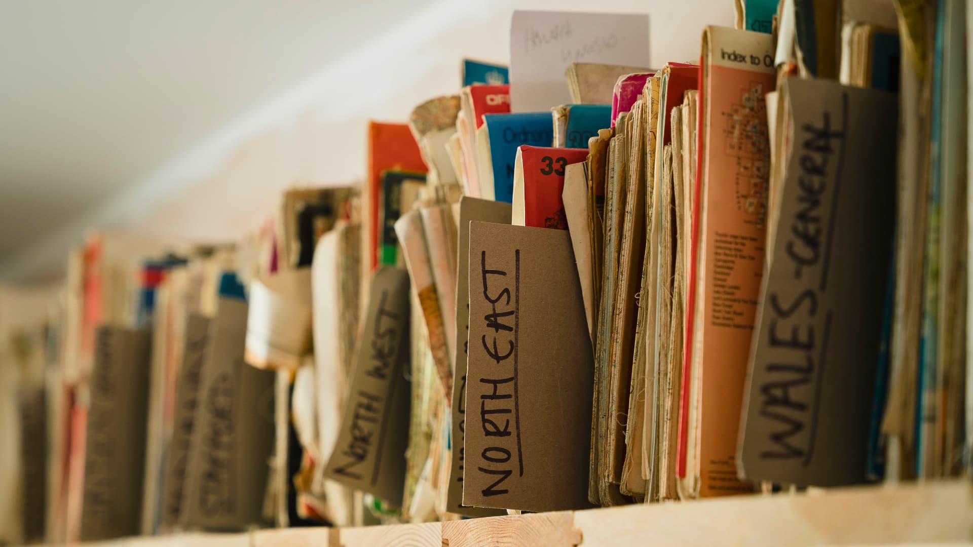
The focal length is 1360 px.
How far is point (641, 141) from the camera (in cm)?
72.1
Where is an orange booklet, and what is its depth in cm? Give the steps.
Position in the image: (724, 248)
Edge pixels: (708, 494), (740, 30)
Apparent size = sqrt((740 - 708)**2 + (494 - 30)**2) = 465 px
Actual size ~ 22.0 cm
Distance from the camera = focal length * actual size / apparent size = 1360 * 22.0 / 465 = 64.3 cm
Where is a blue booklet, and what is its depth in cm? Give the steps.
Position in the image: (509, 143)
Edge pixels: (486, 198), (530, 112)
Apparent size = sqrt((530 - 486)**2 + (198 - 112)**2) = 97 px
Actual size ~ 5.8 cm
Distance from the camera = focal length * actual size / apparent size = 1360 * 5.8 / 97 = 81.3 cm
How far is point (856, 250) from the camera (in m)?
0.604
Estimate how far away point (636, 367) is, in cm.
70.2
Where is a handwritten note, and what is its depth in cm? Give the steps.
Position in the image: (822, 291)
Edge pixels: (799, 484), (849, 89)
Apparent size = sqrt((849 - 799)**2 + (484 - 89)**2) = 398 px
Actual size ~ 17.5 cm
Distance from the camera = focal length * actual size / apparent size = 1360 * 17.5 / 398 = 59.8 cm
